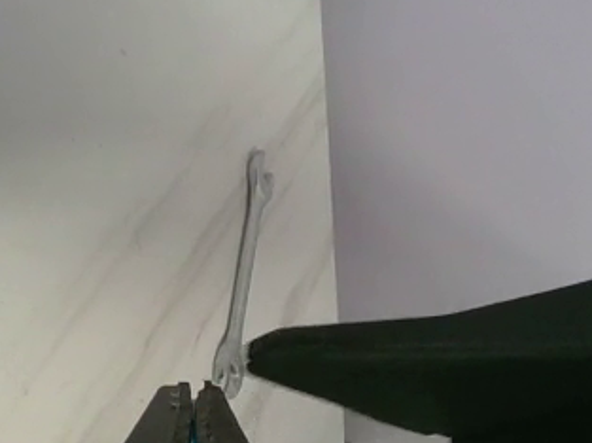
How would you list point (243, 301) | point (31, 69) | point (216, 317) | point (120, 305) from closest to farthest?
point (31, 69)
point (120, 305)
point (216, 317)
point (243, 301)

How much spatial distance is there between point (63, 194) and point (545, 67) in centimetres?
51.4

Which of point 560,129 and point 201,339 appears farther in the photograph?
point 560,129

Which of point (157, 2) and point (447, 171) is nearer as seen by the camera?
point (157, 2)

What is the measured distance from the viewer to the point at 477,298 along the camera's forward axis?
28.54 inches

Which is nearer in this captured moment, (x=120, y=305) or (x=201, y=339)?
(x=120, y=305)

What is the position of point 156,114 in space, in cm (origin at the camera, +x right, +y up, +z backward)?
(-7.6, 5.7, -40.1)

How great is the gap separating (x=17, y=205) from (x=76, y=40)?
0.09 metres

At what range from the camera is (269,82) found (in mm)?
579

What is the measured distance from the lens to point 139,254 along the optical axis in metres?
0.37

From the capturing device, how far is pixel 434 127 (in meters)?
0.72

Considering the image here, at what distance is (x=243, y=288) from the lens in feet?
1.62

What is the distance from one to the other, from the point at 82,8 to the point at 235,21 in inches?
7.49

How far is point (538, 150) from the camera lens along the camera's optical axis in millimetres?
702

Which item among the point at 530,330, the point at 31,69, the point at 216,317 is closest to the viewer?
the point at 530,330

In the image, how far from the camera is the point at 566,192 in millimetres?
697

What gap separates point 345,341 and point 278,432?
42.2 cm

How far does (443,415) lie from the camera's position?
17.6 cm

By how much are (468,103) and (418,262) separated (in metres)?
0.15

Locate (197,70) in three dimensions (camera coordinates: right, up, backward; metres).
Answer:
(-0.060, 0.090, -0.455)

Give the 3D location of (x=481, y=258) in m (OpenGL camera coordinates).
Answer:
(0.170, -0.036, -0.719)

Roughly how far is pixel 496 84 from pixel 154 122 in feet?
1.34

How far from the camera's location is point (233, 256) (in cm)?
49.0
